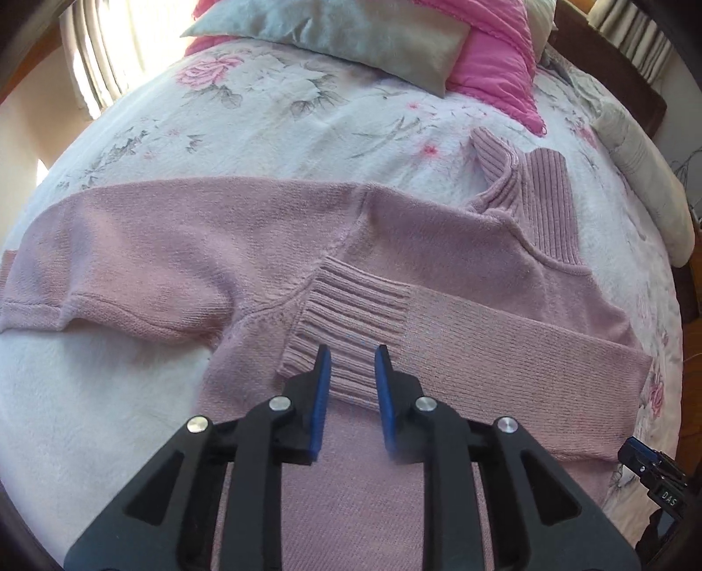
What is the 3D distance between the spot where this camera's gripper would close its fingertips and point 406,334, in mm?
64

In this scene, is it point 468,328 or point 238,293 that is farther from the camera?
point 468,328

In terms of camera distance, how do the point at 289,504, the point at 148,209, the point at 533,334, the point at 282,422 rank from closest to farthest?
the point at 282,422 < the point at 289,504 < the point at 148,209 < the point at 533,334

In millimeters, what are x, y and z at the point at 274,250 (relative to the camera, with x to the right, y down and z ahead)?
(-60, -29, 199)

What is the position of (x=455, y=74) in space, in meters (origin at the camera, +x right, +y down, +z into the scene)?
(0.156, -0.327, 0.294)

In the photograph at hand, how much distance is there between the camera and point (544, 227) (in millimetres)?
229

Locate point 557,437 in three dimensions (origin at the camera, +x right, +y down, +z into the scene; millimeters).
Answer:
(186, 135, 164)

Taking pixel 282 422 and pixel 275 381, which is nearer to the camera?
pixel 282 422

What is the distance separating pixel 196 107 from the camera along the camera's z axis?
0.703 ft

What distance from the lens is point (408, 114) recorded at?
0.855 feet

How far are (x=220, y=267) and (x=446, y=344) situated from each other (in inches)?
6.75

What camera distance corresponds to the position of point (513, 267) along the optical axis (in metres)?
0.204

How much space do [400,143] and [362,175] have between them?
2.39 inches

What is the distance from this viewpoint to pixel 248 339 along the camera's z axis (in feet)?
0.513

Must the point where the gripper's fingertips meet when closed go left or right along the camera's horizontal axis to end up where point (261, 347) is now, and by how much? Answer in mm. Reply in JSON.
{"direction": "left", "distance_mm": 58}

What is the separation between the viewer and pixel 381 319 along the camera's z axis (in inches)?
7.26

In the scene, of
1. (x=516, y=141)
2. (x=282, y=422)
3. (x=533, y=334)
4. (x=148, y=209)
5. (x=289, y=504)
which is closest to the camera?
(x=282, y=422)

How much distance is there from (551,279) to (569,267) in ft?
0.093

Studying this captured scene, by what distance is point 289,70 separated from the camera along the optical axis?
10.29 inches

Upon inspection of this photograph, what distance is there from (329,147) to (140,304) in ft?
0.715

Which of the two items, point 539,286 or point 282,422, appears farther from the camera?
point 539,286

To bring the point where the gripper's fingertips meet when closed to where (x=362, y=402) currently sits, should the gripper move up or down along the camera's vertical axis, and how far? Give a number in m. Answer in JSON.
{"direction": "down", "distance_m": 0.039}

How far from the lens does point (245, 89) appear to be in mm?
237

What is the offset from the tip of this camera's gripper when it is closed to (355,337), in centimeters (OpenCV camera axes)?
(0.2, -0.2, 4.6)

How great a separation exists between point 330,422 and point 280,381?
1.67 inches

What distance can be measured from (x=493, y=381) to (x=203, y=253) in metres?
0.240

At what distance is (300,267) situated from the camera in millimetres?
200
